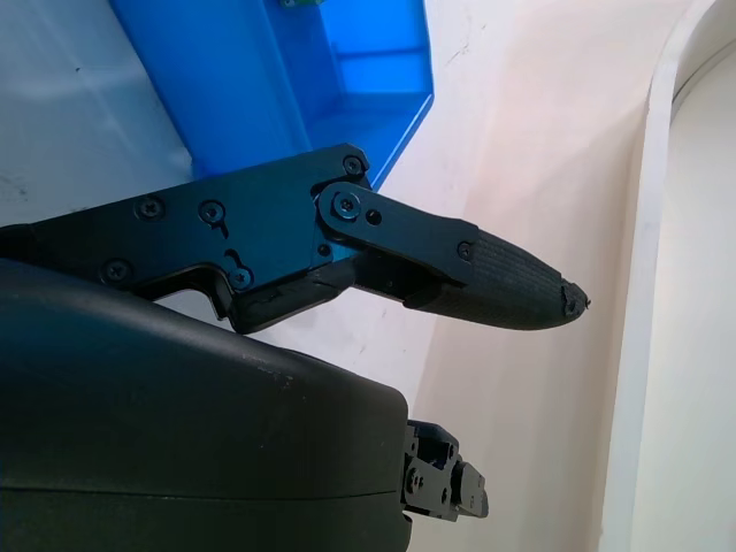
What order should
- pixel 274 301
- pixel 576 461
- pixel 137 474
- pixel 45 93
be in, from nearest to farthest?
1. pixel 137 474
2. pixel 274 301
3. pixel 45 93
4. pixel 576 461

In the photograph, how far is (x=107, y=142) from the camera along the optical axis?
176 millimetres

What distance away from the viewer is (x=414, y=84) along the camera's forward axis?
0.924ft

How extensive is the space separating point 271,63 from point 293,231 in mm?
108

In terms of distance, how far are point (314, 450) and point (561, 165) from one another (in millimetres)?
570

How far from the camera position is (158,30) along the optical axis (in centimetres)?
16.9

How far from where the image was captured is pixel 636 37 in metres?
0.605

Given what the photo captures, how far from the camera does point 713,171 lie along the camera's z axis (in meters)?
0.541

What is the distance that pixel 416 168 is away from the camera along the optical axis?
43.5cm

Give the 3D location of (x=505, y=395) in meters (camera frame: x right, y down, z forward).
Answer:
(0.129, 0.119, 0.454)

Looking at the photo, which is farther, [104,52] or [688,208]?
[688,208]

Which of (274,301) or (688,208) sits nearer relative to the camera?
(274,301)

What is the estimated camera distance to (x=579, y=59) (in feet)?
2.020

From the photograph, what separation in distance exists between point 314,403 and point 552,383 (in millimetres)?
426

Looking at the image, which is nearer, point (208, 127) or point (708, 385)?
point (208, 127)

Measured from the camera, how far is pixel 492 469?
0.431 metres

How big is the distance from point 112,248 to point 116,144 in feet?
0.454

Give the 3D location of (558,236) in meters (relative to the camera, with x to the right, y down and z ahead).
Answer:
(0.210, -0.047, 0.523)

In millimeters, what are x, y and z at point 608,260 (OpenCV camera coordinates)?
(253, -18, 492)

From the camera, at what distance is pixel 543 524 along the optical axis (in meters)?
0.400

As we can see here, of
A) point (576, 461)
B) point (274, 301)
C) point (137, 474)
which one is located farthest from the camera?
point (576, 461)

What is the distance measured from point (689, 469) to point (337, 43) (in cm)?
49.3
